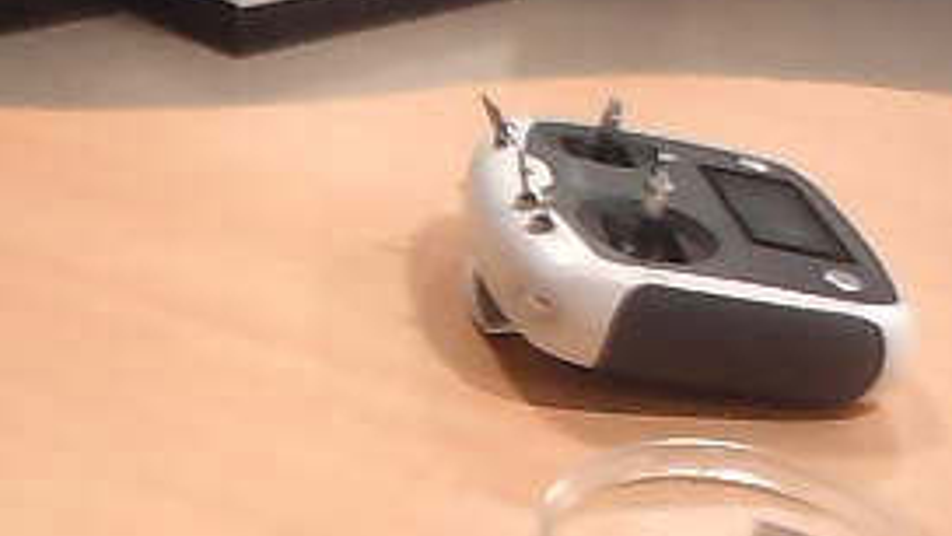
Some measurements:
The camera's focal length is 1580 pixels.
Any idea how wide the controller is?
a: 23.3 centimetres b: 16.2 centimetres
Answer: b
In this picture, how far from the camera is the controller?
a: 38.4 centimetres b: 78.7 centimetres c: 26.8 centimetres d: 54.9 centimetres
Answer: d
